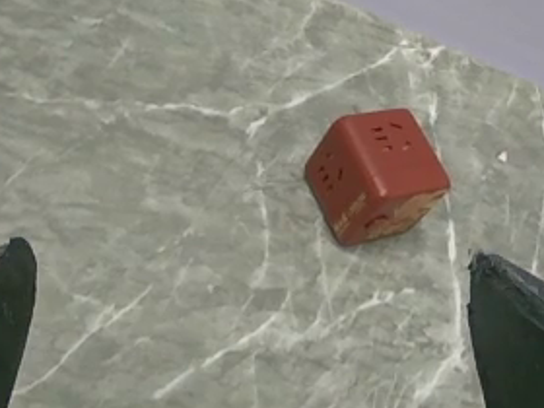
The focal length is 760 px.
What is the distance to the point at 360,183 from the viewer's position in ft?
1.36

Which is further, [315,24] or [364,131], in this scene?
[315,24]

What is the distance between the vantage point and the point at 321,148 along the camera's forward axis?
443 mm

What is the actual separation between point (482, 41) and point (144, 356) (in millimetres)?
369

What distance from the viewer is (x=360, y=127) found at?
42.5 centimetres

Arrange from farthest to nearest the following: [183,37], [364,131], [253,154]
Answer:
1. [183,37]
2. [253,154]
3. [364,131]

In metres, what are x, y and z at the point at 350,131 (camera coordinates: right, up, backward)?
(0.044, 0.041, -0.423)

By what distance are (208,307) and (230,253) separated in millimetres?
36

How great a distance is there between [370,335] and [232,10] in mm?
245

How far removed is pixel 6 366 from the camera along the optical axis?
0.14 meters

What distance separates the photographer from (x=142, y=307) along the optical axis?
0.38 m

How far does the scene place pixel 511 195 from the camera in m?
0.52

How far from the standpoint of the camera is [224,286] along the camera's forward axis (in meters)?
0.41

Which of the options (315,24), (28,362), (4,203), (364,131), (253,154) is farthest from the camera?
(315,24)

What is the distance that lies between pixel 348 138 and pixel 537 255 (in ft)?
0.56

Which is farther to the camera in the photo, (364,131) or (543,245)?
(543,245)

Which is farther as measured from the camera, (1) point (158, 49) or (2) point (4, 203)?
(1) point (158, 49)

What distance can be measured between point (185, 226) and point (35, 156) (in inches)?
3.49

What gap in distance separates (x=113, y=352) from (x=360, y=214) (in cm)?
15.1

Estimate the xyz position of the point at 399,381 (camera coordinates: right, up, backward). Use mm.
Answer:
(69, -96, -413)

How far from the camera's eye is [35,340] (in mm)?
357

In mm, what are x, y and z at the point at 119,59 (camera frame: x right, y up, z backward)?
(-94, 89, -465)

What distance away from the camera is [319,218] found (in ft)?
1.49
